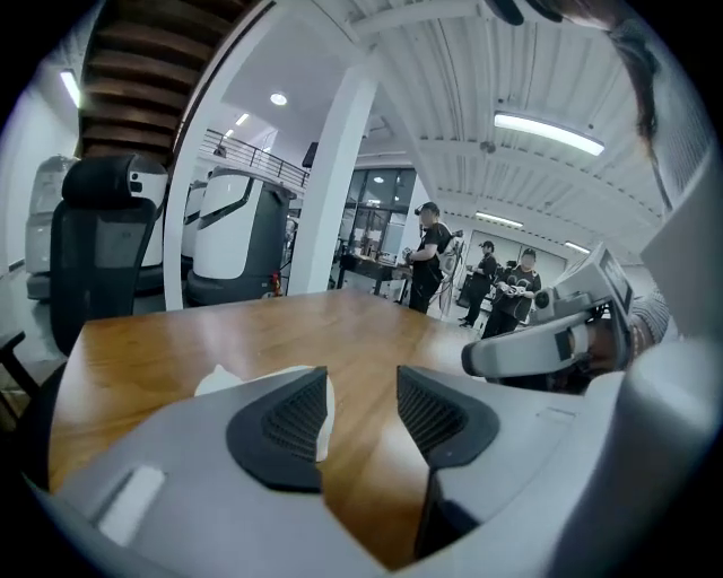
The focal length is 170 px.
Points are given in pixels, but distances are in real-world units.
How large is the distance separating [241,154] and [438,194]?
22.108 feet

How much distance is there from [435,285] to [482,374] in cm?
160.8

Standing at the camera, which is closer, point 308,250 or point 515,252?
point 308,250

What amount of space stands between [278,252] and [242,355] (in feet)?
4.404

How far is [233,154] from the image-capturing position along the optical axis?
412.3cm

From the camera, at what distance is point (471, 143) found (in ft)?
5.873

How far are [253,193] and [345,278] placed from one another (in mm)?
1233

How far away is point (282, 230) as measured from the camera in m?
1.393

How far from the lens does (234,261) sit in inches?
43.98

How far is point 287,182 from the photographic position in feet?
19.538

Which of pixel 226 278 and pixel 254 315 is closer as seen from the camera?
pixel 254 315

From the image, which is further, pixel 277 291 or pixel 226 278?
pixel 277 291

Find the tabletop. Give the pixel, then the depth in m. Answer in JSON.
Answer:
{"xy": [372, 338], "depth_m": 0.448}

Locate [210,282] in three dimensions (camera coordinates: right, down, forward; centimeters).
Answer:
(-113.8, -3.4, 103.8)

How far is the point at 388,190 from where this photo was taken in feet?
20.537

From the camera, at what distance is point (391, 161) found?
18.920 feet

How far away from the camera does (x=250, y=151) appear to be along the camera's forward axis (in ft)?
15.050

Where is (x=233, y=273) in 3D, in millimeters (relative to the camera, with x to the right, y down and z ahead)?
(-988, -104, 1131)
